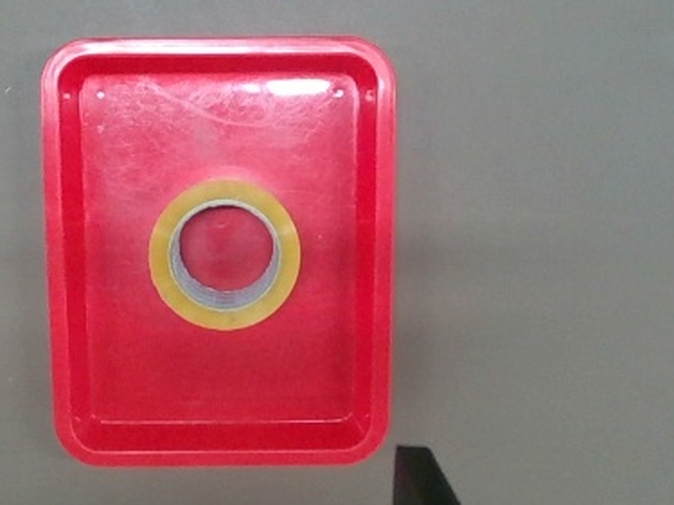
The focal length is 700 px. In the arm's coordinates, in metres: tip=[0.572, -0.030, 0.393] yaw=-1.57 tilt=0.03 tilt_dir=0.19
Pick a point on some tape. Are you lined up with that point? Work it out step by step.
Tape: at (209, 306)
Where the gripper would land: (228, 242)
Gap right in the picture ~ -0.014 m
Gap up in the picture ~ -0.042 m
Picture right, in the arm's axes = (cos(yaw), sin(yaw)) = (cos(-1.57), sin(-1.57)) = (0.001, -1.000)
Picture up, in the arm's axes = (-sin(yaw), cos(yaw)) = (1.000, 0.001)
Move = gap right * picture right + gap up * picture up = -0.014 * (0.001, -1.000) + (-0.042) * (1.000, 0.001) = (-0.042, 0.014) m
New position = tip + move = (0.572, -0.030) + (-0.042, 0.014) = (0.530, -0.016) m
Length of the move = sqrt((-0.042)**2 + 0.014**2) = 0.044 m
Lined up (within 0.02 m)? 0.044 >= 0.02, so no
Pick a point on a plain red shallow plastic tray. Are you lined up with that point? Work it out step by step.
Plain red shallow plastic tray: at (221, 169)
Where the gripper would land: (228, 242)
Gap right in the picture ~ -0.004 m
Gap up in the picture ~ 0.059 m
Picture right, in the arm's axes = (cos(yaw), sin(yaw)) = (cos(-1.57), sin(-1.57)) = (0.001, -1.000)
Picture up, in the arm's axes = (-sin(yaw), cos(yaw)) = (1.000, 0.001)
Move = gap right * picture right + gap up * picture up = -0.004 * (0.001, -1.000) + 0.059 * (1.000, 0.001) = (0.059, 0.004) m
New position = tip + move = (0.572, -0.030) + (0.059, 0.004) = (0.631, -0.026) m
Length of the move = sqrt(0.059**2 + 0.004**2) = 0.059 m
Lined up (within 0.02 m)? 0.059 >= 0.02, so no
